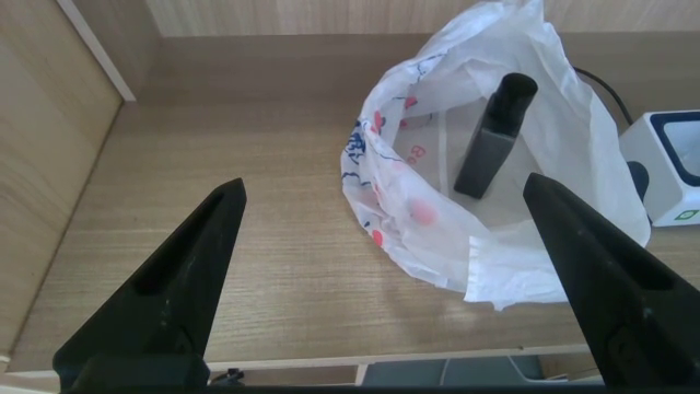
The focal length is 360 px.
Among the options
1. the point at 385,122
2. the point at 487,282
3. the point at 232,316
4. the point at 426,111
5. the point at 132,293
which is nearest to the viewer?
the point at 132,293

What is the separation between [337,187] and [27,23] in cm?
30.2

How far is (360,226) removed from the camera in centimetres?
35.9

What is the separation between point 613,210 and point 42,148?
1.618 ft

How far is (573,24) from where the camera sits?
55.2 centimetres

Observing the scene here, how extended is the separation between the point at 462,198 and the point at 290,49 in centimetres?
32.9

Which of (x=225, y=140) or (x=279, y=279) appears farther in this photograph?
(x=225, y=140)

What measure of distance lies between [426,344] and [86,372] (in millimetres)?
274

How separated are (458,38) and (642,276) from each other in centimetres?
36.0

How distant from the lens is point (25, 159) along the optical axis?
30.1 centimetres

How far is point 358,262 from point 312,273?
43 millimetres

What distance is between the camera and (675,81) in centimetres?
51.3

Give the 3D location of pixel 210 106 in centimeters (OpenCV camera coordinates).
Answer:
(-17.5, -12.2, 44.6)

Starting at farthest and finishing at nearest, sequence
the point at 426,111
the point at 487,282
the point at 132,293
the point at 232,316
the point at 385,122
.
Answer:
the point at 426,111 > the point at 385,122 > the point at 232,316 > the point at 487,282 > the point at 132,293

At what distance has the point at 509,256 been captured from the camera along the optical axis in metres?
0.25

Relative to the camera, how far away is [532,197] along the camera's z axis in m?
0.12

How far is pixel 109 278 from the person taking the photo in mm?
320

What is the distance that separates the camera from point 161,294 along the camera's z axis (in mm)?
79

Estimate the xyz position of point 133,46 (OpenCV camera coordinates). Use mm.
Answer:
(-268, -195, 439)

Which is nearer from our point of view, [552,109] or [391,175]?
[391,175]

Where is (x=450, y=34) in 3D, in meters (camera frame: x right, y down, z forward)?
(0.105, -0.183, 0.385)

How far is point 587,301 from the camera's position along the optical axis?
93 millimetres

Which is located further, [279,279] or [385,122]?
[385,122]
